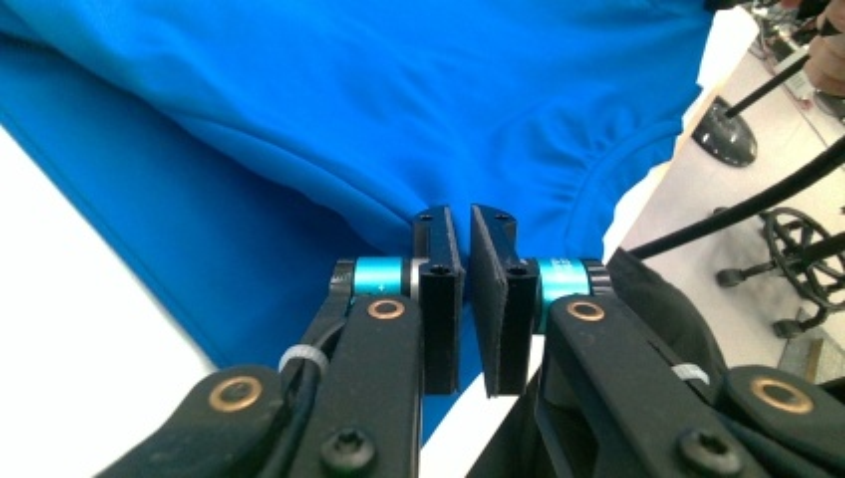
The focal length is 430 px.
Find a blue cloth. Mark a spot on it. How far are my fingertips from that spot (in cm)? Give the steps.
Where the fingertips would meet: at (461, 246), depth ≈ 11.2 cm
Blue cloth: at (248, 130), depth ≈ 13.8 cm
Ahead = object depth − fingertip depth = 13.8 − 11.2 = 2.6 cm
Right of the fingertips ≈ -6.6 cm
Down from the fingertips ≈ -3.7 cm
Total distance = √(ahead² + right² + down²) = √(2.6² + (-6.6)² + (-3.7)²) = 8.0 cm
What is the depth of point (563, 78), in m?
0.244
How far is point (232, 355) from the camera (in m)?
0.132
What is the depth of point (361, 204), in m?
0.138
